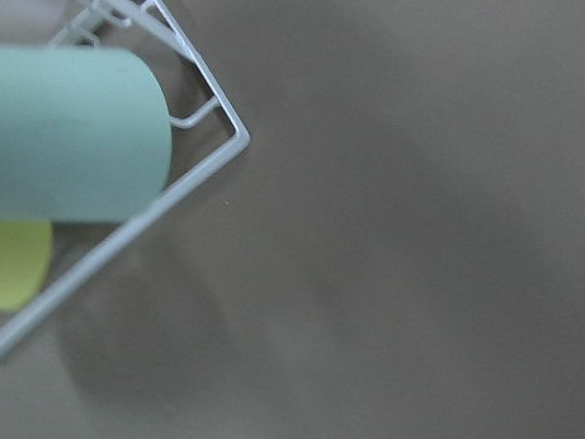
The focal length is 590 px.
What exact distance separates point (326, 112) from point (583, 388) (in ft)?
0.61

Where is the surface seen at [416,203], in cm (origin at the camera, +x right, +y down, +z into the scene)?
(6.4, -0.8, 30.2)

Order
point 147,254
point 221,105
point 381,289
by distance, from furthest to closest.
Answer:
point 147,254 → point 221,105 → point 381,289

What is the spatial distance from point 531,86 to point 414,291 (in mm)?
118

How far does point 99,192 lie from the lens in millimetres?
235

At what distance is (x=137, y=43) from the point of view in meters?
0.37

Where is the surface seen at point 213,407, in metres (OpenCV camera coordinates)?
(-0.043, 0.104, 0.331)

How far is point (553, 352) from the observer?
0.27 meters

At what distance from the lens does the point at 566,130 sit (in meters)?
0.28

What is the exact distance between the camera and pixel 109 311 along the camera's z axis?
1.179ft

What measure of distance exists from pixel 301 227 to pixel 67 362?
0.17m

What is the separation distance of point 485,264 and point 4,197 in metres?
0.21

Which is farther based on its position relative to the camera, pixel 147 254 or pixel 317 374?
pixel 147 254

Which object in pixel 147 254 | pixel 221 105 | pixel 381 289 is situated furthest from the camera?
pixel 147 254

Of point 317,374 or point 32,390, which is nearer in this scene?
point 317,374

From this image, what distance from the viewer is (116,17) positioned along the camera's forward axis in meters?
0.38

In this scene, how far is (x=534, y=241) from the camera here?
280 mm

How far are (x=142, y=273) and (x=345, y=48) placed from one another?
6.88 inches

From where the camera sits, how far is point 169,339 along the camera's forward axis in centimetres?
34.4

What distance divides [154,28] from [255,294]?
0.15 metres

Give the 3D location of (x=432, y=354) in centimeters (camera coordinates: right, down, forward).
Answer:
(6.9, 6.7, 29.3)

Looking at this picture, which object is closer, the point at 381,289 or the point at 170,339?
the point at 381,289

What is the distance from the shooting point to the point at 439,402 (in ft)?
0.95
